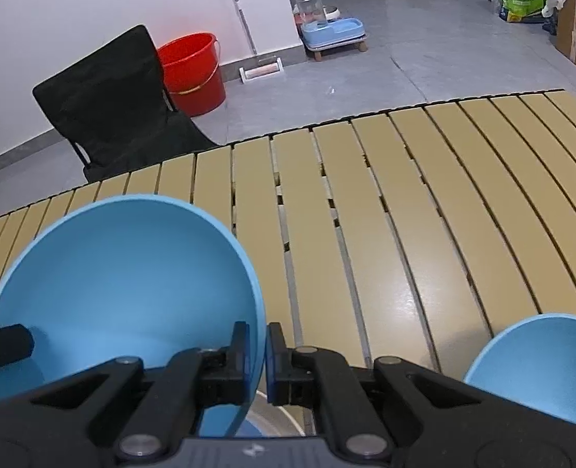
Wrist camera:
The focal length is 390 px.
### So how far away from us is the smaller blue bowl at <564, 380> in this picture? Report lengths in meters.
~0.232 m

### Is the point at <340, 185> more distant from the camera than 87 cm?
No

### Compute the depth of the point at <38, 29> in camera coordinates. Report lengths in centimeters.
~134.8 cm

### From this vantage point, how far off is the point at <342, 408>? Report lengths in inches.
~2.6 in

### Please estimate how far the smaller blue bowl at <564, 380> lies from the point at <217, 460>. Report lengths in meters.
~0.308 m

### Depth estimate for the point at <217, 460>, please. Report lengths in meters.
~0.051 m

